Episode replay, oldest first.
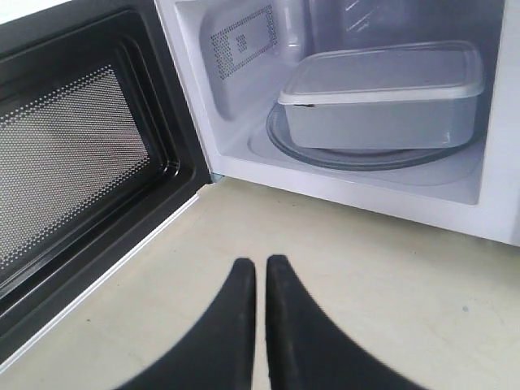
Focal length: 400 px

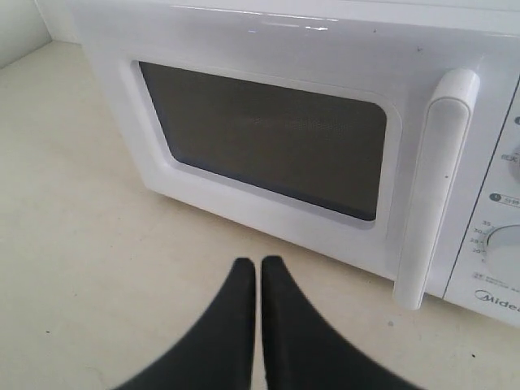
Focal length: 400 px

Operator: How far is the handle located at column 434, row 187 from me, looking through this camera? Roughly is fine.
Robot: Close to 231 mm.
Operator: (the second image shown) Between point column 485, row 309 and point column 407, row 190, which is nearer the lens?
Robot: The nearer one is point column 407, row 190.
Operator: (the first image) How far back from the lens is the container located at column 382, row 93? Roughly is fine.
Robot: Maybe 355 mm.
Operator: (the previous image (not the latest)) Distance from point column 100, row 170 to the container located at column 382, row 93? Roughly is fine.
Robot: 276 mm
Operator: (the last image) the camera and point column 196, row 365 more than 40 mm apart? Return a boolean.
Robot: true
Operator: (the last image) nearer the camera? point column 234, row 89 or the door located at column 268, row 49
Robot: Should be the door located at column 268, row 49.
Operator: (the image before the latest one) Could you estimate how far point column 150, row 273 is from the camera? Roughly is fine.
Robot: That's 411 mm.
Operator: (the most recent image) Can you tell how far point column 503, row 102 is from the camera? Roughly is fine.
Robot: Somewhere near 213 mm.
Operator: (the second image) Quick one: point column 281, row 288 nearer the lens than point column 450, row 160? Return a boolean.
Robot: true
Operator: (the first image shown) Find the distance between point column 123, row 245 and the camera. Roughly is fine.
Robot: Estimated at 405 mm.
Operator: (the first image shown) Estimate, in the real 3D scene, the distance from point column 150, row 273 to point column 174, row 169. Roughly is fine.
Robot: It comes to 118 mm.
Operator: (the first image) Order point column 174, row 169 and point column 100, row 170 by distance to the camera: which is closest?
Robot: Point column 100, row 170, it seems.
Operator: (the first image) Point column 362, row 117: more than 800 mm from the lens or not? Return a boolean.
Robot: false
